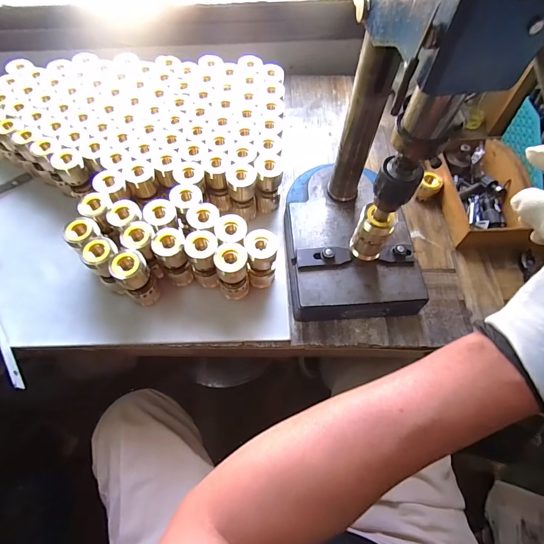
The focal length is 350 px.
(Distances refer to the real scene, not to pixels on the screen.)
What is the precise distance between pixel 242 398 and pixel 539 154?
1078mm

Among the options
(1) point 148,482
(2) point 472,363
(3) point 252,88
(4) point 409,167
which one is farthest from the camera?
(3) point 252,88

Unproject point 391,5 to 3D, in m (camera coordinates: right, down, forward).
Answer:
(0.089, -0.198, 0.259)

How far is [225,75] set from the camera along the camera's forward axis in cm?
59.2

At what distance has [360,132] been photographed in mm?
428

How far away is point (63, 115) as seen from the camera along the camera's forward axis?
1.789 ft

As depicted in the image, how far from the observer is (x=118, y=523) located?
0.47 m

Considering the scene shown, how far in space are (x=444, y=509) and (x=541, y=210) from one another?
430 millimetres

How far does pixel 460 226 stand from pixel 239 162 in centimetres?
34.8

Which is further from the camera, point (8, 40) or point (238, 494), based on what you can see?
point (8, 40)

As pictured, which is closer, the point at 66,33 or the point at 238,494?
the point at 238,494

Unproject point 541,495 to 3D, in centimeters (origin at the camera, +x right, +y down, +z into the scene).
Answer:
(76.2, 63.1, 98.2)

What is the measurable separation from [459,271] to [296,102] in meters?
0.45

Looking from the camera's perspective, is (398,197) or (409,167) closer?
(409,167)

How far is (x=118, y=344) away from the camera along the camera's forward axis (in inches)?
18.17

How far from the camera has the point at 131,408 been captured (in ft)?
1.81

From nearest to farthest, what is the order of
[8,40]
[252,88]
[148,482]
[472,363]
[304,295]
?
[472,363]
[304,295]
[148,482]
[252,88]
[8,40]

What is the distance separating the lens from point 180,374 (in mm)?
1120

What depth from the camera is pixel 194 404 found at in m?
1.13

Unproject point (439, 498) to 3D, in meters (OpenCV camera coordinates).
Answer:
(0.231, 0.313, 0.480)

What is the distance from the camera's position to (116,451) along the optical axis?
51.9 centimetres

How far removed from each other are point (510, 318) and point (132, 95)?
1.989 feet

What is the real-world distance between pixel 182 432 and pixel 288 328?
0.27 m
